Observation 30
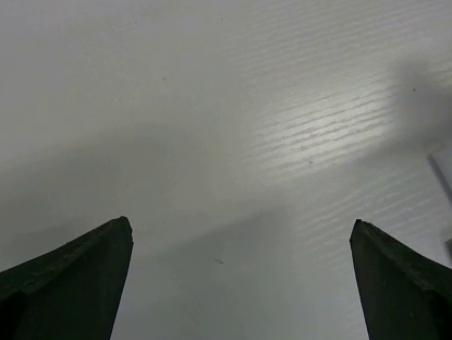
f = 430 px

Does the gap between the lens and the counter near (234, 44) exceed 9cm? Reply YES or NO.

YES

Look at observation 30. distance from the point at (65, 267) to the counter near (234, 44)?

15.6cm

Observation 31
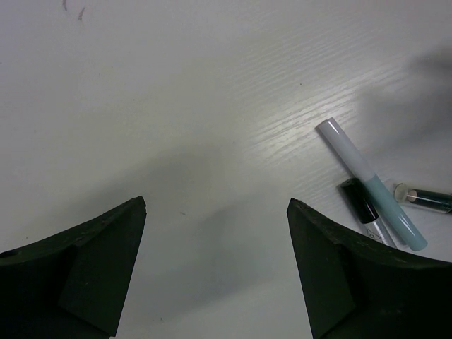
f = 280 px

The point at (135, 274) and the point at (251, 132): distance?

15.3cm

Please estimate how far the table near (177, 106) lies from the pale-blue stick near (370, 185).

16.4cm

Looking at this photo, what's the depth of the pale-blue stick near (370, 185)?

21.2cm

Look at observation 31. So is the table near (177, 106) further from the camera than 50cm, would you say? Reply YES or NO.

NO

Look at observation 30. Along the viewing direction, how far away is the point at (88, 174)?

22.6cm

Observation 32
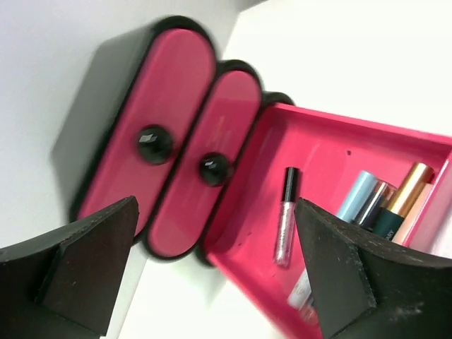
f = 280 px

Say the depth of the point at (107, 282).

11.3cm

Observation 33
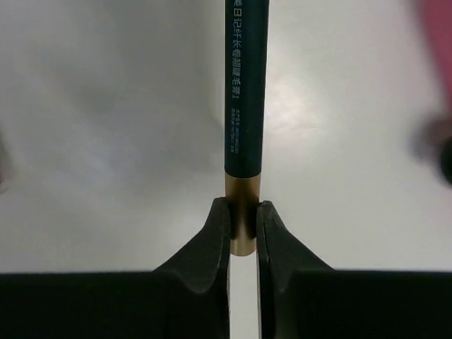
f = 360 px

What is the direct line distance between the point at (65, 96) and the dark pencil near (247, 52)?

9.7cm

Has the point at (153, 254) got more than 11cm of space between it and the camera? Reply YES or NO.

YES

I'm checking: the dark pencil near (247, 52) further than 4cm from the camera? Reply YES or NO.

YES

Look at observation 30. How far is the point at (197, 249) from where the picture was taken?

22.7cm

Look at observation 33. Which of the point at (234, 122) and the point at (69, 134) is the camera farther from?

the point at (69, 134)

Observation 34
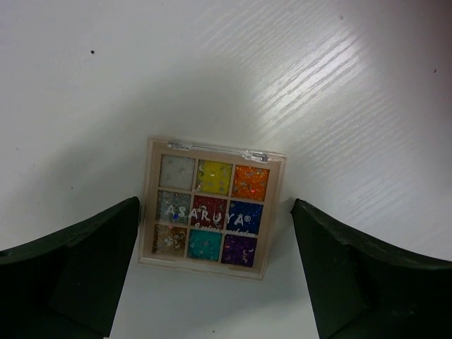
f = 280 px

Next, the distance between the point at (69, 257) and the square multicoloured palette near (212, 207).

7.5cm

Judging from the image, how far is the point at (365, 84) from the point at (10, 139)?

18.4cm

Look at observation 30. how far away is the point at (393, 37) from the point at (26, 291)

21.2cm

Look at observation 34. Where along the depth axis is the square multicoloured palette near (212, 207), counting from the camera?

14.8cm

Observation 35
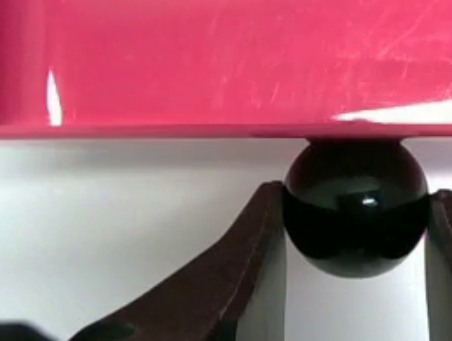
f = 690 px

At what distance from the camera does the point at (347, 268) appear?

14.1cm

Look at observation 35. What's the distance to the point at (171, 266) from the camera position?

23.3cm

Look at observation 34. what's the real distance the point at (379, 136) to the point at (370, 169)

1.8cm

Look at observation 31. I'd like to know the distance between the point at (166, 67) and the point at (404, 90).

19.0cm

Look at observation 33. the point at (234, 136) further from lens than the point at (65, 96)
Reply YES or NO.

NO

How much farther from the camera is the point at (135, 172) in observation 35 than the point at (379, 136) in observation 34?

9.7cm

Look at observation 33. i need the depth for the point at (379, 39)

16.5cm

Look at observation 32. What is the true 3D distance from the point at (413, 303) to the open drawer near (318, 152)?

21.8cm

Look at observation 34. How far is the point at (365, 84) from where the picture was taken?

13.6cm

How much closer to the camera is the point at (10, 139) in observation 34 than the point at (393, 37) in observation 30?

8.2cm

